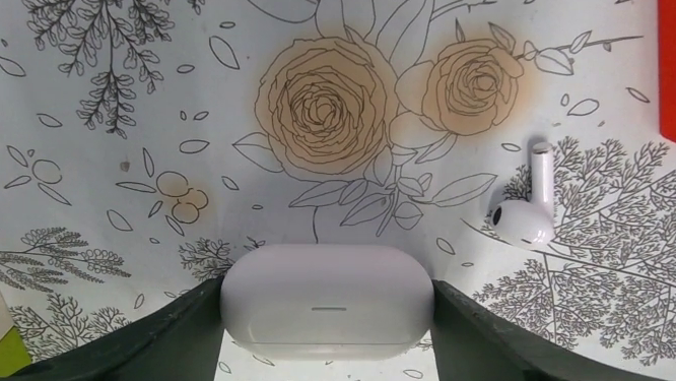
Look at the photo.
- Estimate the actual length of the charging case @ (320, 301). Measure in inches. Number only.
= 2.5
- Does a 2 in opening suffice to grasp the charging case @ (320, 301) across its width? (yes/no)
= Yes
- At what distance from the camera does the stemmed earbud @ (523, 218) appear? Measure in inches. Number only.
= 5.1
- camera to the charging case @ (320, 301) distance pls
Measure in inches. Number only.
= 4.9
